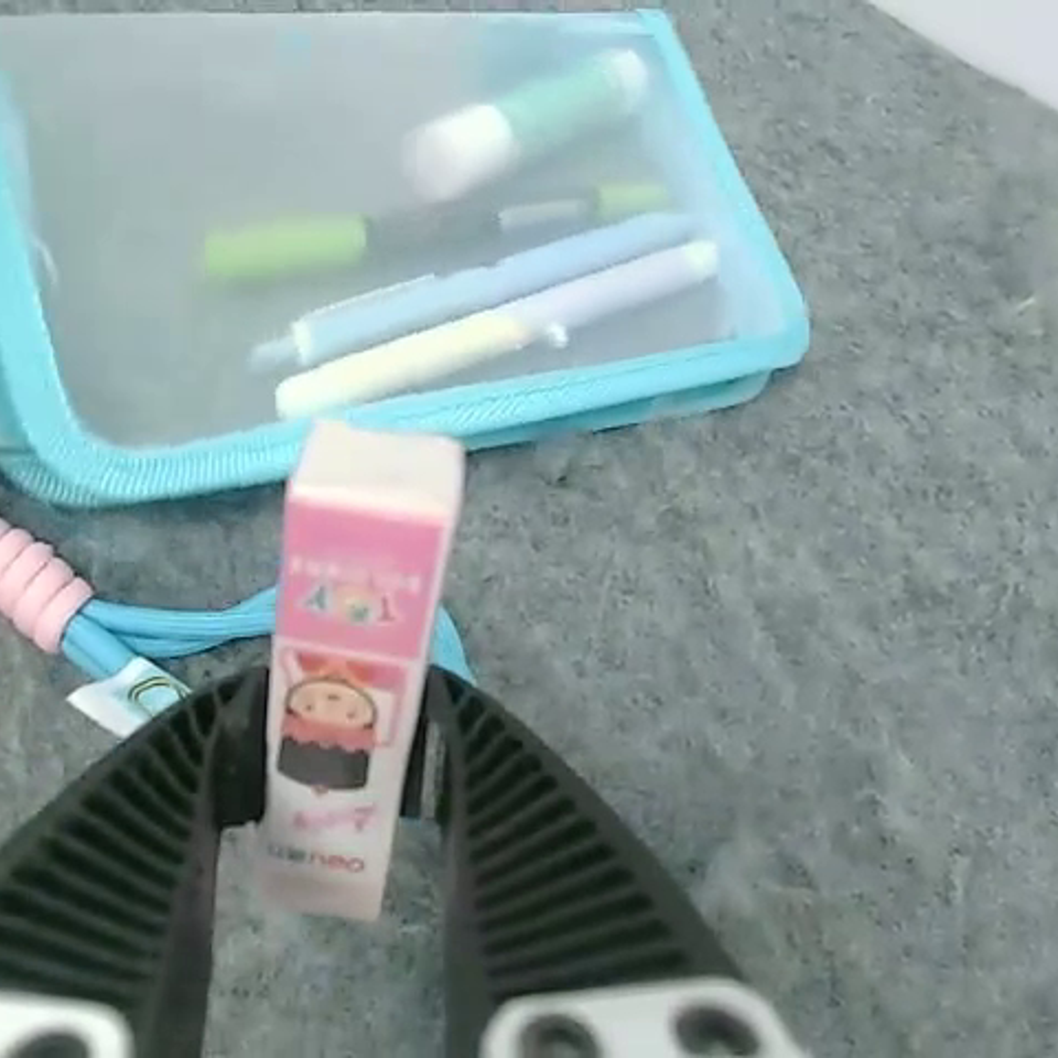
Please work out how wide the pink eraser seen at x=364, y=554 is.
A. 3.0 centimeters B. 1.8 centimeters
B. 1.8 centimeters
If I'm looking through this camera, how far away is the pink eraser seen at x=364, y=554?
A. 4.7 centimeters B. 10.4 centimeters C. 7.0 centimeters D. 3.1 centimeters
B. 10.4 centimeters
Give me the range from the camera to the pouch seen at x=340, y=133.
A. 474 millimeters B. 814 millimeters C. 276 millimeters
C. 276 millimeters
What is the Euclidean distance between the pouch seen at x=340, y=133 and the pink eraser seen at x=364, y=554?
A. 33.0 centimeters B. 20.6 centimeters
B. 20.6 centimeters
